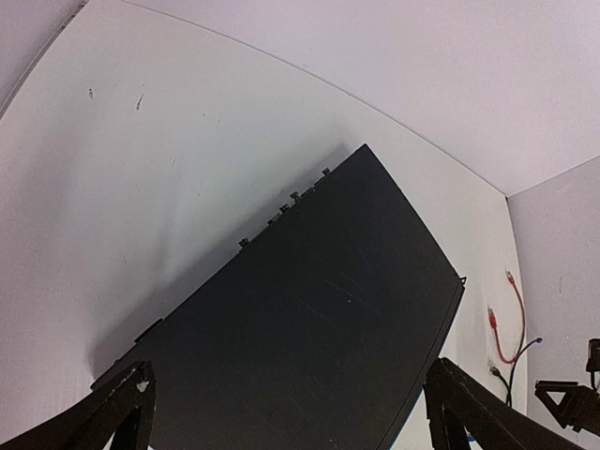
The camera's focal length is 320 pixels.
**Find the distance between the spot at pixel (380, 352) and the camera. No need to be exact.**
13in.

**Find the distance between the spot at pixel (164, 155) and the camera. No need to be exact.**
13in.

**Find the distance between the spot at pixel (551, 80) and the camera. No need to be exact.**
17in.

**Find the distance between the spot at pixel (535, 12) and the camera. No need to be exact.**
13in.

